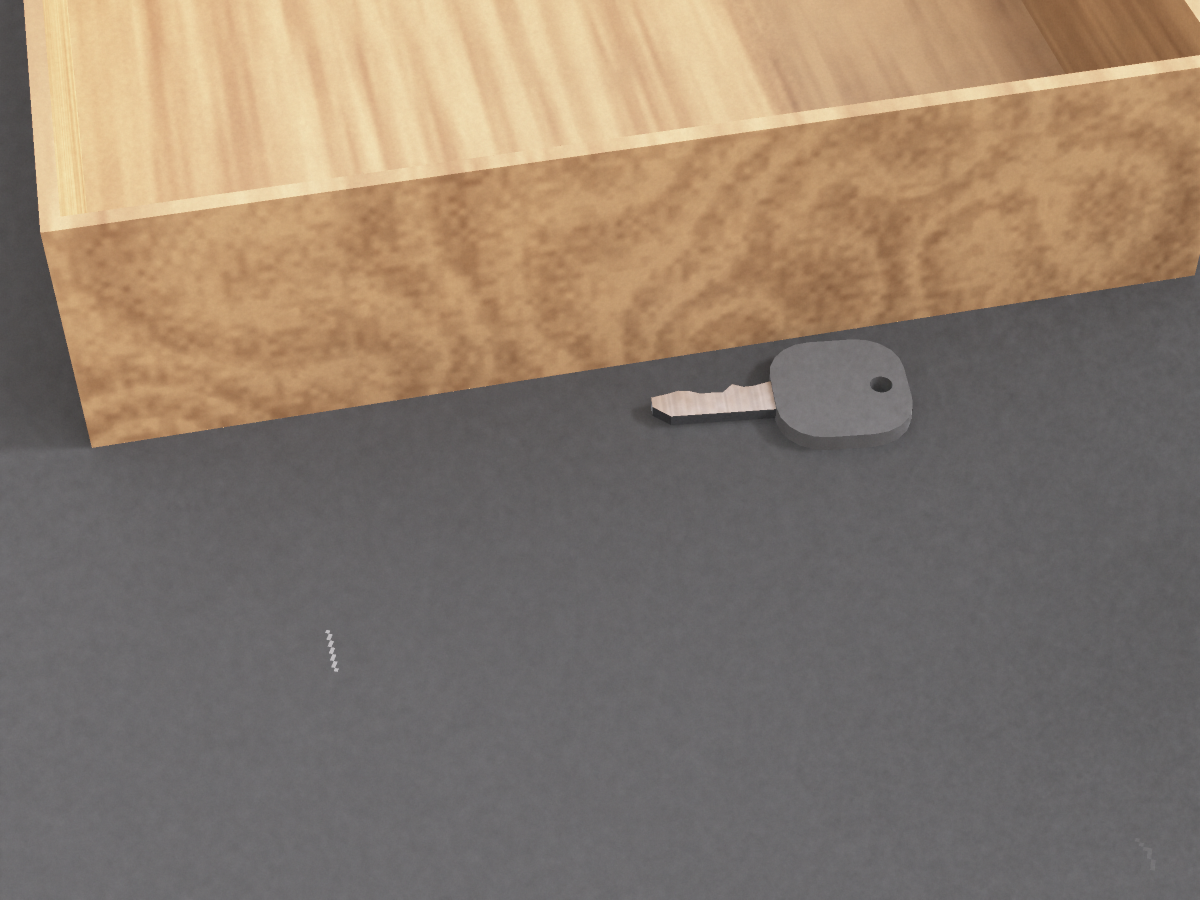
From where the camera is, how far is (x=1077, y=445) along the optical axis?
0.396 m

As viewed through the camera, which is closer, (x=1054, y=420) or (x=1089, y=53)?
(x=1054, y=420)

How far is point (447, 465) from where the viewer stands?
394 millimetres

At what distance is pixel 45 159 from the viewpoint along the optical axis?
37.5cm

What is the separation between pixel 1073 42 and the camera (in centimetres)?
45.9

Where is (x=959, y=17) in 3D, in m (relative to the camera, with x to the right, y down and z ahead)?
(0.076, -0.091, 0.480)

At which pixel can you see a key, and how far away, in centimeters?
[812,397], 40.0 centimeters

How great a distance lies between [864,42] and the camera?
1.554 feet

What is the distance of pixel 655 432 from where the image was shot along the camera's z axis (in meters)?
0.399

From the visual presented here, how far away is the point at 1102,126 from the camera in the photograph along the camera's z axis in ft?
1.296

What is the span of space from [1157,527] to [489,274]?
0.396ft

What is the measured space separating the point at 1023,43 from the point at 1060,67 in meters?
0.011

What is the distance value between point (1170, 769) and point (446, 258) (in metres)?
0.144

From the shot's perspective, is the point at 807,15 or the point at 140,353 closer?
the point at 140,353

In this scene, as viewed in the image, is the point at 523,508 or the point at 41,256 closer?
the point at 523,508

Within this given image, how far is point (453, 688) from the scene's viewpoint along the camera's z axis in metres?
0.360

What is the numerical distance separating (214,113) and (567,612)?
148 mm

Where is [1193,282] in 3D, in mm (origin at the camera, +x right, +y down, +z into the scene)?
(111, -31, 425)
